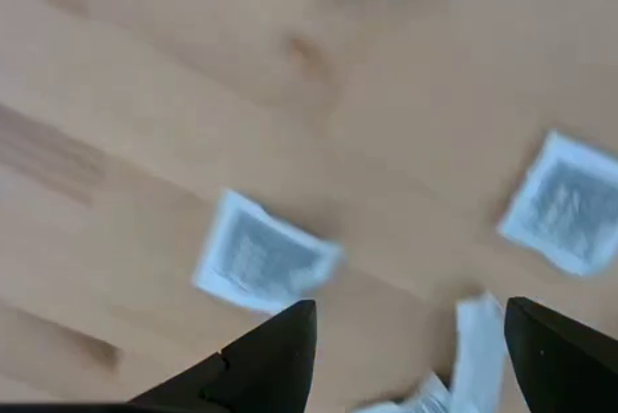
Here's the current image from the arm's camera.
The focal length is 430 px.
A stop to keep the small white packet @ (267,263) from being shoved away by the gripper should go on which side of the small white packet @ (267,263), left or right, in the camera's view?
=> left
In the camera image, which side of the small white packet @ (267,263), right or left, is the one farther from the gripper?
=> left
